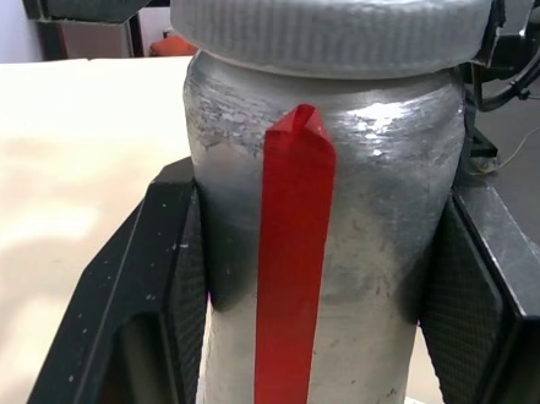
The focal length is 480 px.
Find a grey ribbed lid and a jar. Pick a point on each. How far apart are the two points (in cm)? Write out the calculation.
Grey ribbed lid: at (372, 15), depth ≈ 5.7 cm
Jar: at (364, 44), depth ≈ 5.8 cm
Difference across the image ≈ 0.3 cm
Depth difference = 5.8 - 5.7 = 0.1 cm
Straight-line distance = sqrt(difference across the image^2 + depth difference^2) = sqrt(0.3^2 + 0.1^2) = 0.3 cm
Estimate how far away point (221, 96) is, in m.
0.07
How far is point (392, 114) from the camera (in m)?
0.06
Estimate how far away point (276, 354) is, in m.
0.07
